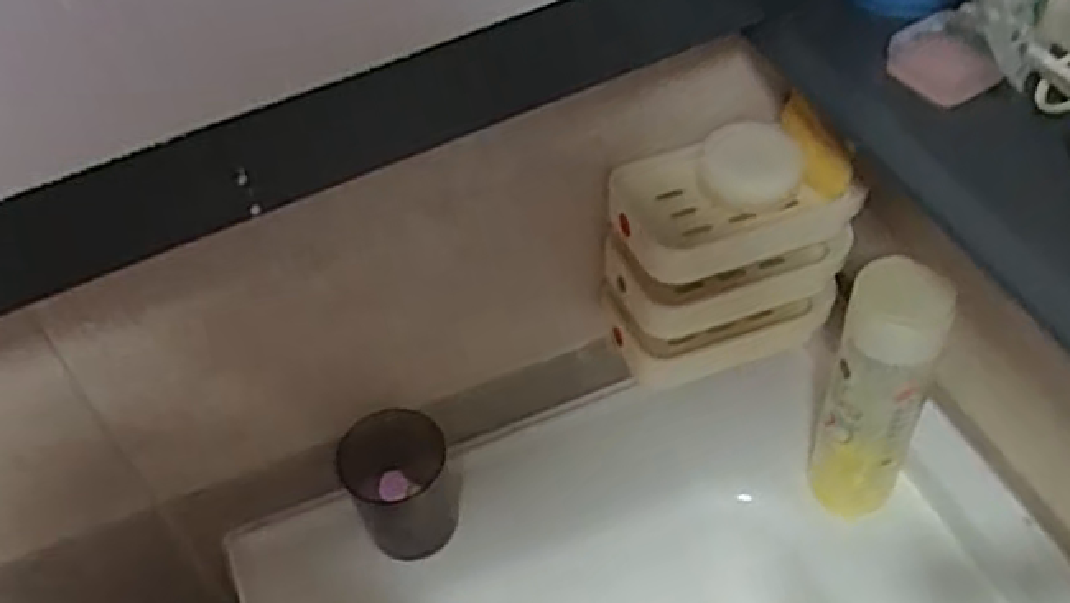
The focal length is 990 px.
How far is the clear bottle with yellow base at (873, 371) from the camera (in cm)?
63.7
